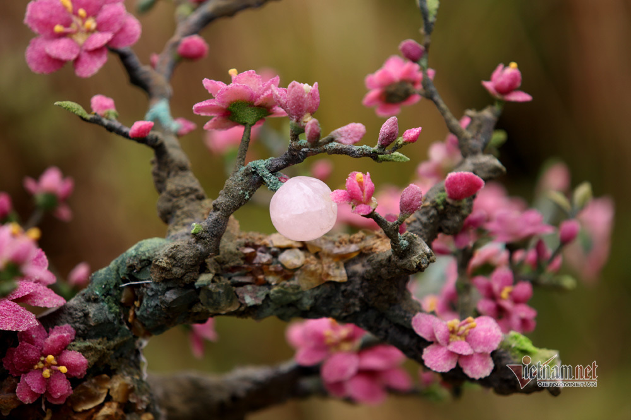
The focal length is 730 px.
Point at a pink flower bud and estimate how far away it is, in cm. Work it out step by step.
Pixel: (507, 84)
Endpoints: (493, 72), (527, 101)
Size in pixels = √((527 − 493)² + (101 − 72)²) = 45 px
Real size ≈ 1.3 cm
Depth = focal length × real size / size in pixels = 730 × 1.3 / 45 = 21.1 cm
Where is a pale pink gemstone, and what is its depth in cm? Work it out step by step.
Pixel: (303, 209)
Endpoints: (269, 212), (337, 206)
Size in pixels = √((337 − 269)² + (212 − 206)²) = 68 px
Real size ≈ 1.5 cm
Depth = focal length × real size / size in pixels = 730 × 1.5 / 68 = 16.1 cm
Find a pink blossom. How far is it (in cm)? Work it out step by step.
Pixel: (238, 101)
Endpoints: (193, 111), (277, 85)
Size in pixels = √((277 − 193)² + (111 − 85)²) = 88 px
Real size ≈ 2.0 cm
Depth = focal length × real size / size in pixels = 730 × 2.0 / 88 = 16.6 cm
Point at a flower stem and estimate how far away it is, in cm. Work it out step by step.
Pixel: (242, 149)
Endpoints: (233, 174), (248, 124)
Size in pixels = √((248 − 233)² + (174 − 124)²) = 52 px
Real size ≈ 1.3 cm
Depth = focal length × real size / size in pixels = 730 × 1.3 / 52 = 18.2 cm
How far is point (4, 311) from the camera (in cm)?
17.3
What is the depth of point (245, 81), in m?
0.168
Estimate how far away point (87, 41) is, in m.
0.197
